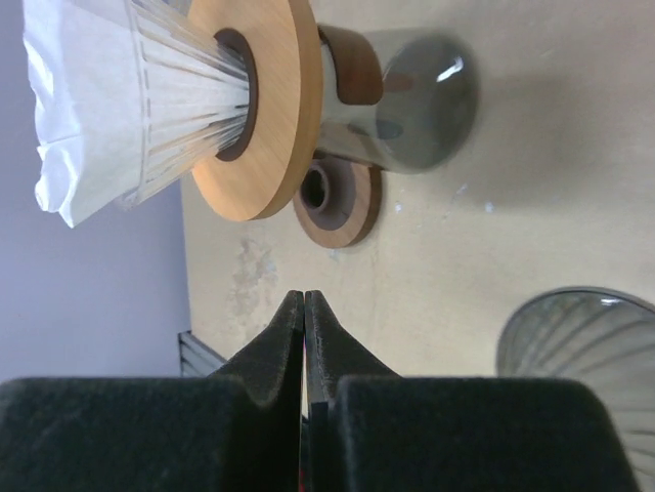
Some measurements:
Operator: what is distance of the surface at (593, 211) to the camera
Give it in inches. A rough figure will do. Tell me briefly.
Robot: Around 9 inches.
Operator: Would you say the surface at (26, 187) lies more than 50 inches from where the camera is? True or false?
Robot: false
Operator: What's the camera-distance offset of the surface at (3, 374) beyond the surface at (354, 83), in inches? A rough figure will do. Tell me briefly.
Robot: It's 13 inches deeper.
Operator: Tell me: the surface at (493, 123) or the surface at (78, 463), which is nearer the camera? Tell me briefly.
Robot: The surface at (78, 463), by the look of it.
